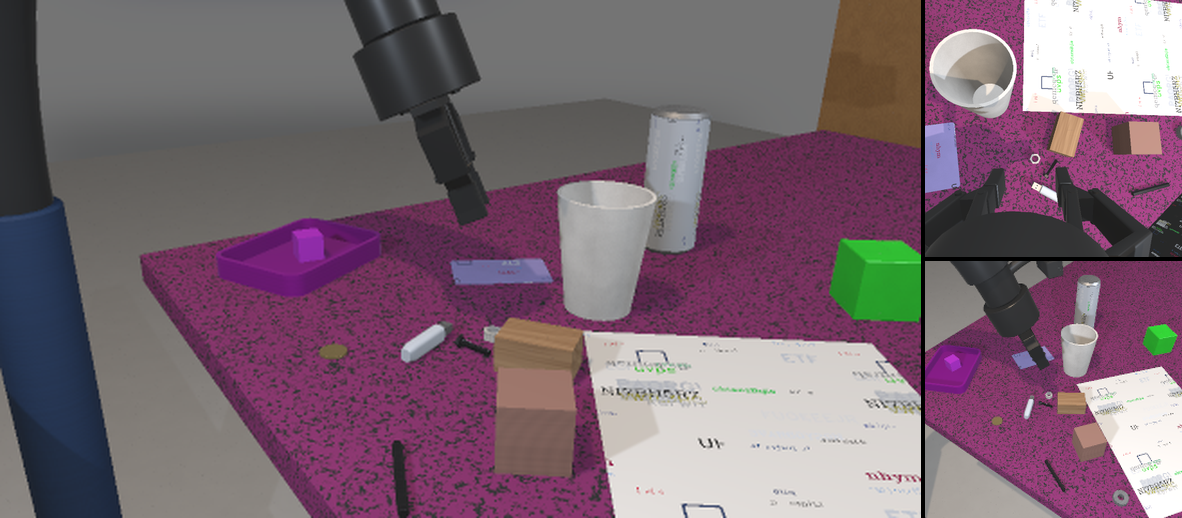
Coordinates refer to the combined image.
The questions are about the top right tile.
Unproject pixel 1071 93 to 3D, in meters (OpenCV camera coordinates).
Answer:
(0.027, -0.053, 0.266)

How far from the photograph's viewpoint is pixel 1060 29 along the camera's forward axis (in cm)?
27.9

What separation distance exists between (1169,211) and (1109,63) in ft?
2.280

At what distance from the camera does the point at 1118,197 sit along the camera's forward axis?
0.840 ft

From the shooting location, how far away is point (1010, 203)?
22.4cm

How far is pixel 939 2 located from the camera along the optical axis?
0.246 meters

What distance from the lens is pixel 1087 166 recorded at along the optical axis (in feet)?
0.832

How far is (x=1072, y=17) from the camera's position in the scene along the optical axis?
0.287 meters

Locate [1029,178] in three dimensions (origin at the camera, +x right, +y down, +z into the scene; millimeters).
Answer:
(-34, 68, 234)

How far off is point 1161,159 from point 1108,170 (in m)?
0.086

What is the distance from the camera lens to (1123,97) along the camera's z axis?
28.3 centimetres

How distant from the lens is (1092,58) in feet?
0.927

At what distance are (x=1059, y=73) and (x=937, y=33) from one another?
0.187 m

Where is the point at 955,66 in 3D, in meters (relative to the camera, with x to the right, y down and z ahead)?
(-0.103, -0.066, 0.173)

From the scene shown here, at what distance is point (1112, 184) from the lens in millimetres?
257
